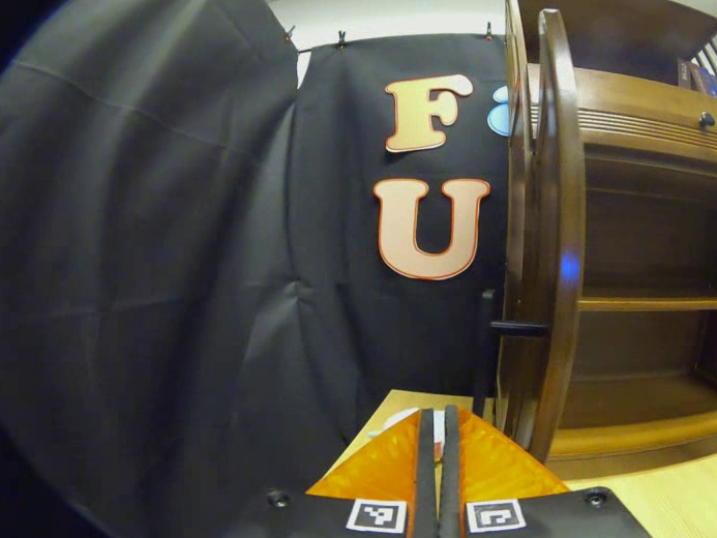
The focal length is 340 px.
(1) Estimate how far the point at (x=592, y=476) lies from the point at (x=202, y=443) in the physical scene. Report lengths in mm. Just the number.
Solution: 833
(2) what depth is the point at (x=269, y=435) at
Report lengths in mm. Just the number.
Solution: 829
(3) Distance from camera: which is greater, the point at (x=629, y=226) or the point at (x=475, y=483)?
Solution: point at (x=629, y=226)
(4) Along the viewing direction, how far away is the point at (x=202, y=443), in mm? Just the number.
Solution: 639
(5) Tell me how far into the scene the point at (x=280, y=176) sits, measured from the camera. Report lengths in mm. Just the number.
Solution: 926
(6) Need to know the nearer one: the point at (x=246, y=268) or the point at (x=592, y=476).
Solution: point at (x=592, y=476)
